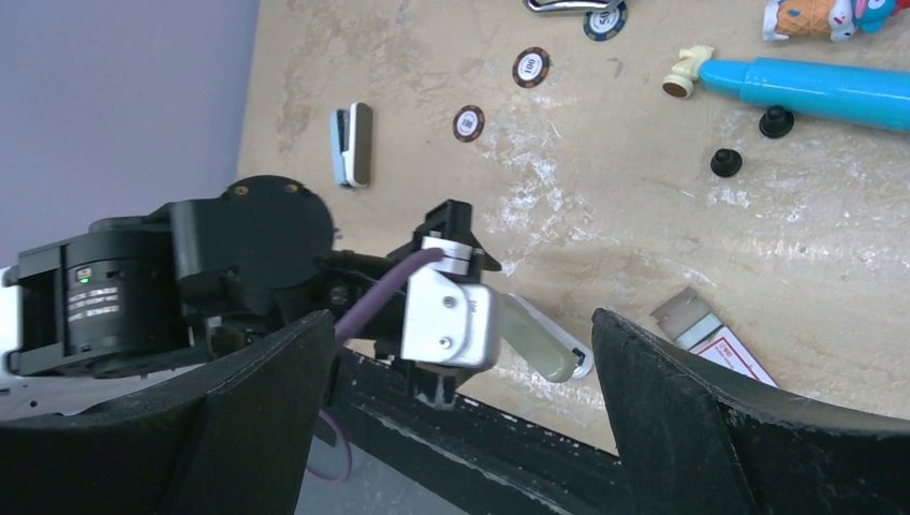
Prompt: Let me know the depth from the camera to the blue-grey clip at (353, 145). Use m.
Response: 0.567 meters

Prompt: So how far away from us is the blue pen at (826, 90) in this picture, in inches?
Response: 11.7 inches

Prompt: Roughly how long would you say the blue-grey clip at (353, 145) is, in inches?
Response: 3.9 inches

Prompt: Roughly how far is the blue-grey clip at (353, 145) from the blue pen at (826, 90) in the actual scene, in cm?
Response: 45.8 centimeters

